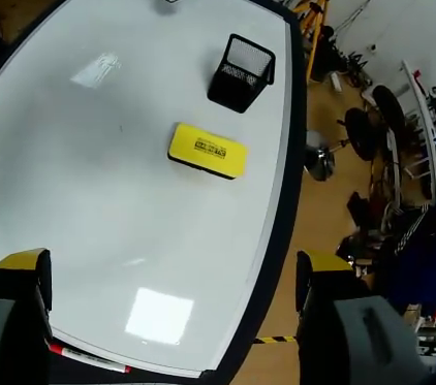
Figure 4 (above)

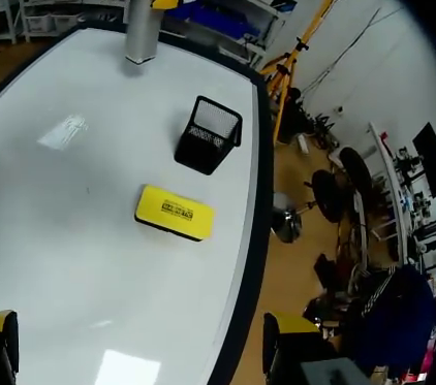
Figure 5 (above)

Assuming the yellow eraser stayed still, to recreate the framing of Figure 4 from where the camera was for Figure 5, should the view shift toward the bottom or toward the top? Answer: Toward the bottom.
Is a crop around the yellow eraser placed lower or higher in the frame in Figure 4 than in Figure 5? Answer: Higher.
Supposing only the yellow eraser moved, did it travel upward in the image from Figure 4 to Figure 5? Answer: No.
